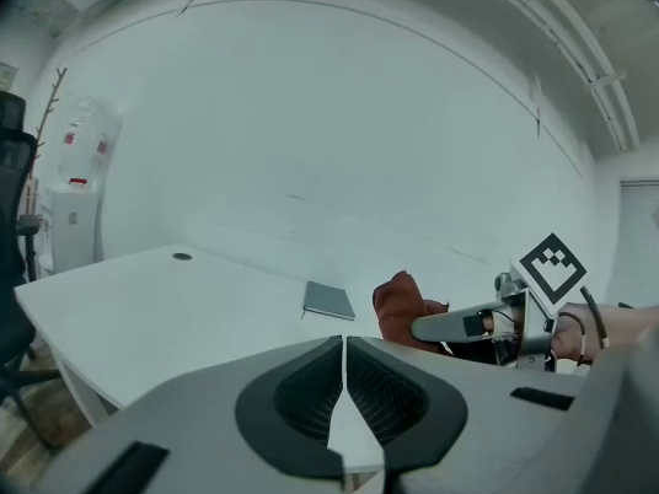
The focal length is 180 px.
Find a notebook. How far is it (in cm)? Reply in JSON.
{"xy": [330, 300], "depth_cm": 60.8}
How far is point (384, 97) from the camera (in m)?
0.68
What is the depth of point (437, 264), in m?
0.81
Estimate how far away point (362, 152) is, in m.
0.70
